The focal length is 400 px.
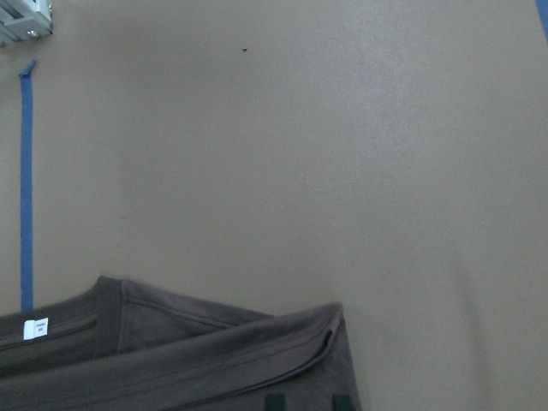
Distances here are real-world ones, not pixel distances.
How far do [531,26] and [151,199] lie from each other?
30.0 cm

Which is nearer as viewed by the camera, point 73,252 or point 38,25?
point 73,252

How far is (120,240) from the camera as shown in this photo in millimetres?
291

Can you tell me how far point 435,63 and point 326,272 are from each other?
16.8 cm

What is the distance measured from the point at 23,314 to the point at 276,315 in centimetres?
18.8

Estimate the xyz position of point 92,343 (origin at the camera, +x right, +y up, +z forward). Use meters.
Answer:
(-0.128, -0.098, 0.277)

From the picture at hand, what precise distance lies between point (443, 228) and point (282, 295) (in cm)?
11.6

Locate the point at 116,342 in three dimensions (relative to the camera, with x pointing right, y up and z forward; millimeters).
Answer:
(-110, -96, 275)

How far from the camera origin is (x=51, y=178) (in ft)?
1.02

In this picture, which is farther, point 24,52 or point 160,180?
point 24,52

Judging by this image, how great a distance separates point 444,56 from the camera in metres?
0.28

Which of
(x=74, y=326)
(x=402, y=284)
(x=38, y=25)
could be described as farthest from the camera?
(x=38, y=25)

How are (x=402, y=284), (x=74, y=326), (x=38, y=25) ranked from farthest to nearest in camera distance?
(x=38, y=25), (x=74, y=326), (x=402, y=284)

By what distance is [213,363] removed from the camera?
26.2 cm

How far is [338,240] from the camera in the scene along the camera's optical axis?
26.9 centimetres

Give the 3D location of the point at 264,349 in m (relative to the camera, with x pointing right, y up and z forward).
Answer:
(-0.007, -0.095, 0.259)

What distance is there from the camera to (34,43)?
33.6 cm

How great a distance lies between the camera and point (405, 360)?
247mm

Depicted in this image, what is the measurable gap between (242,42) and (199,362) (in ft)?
0.78

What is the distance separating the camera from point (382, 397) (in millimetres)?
245

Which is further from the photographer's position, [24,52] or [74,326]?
[24,52]

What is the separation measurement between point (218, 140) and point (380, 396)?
205mm

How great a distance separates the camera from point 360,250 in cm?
26.5
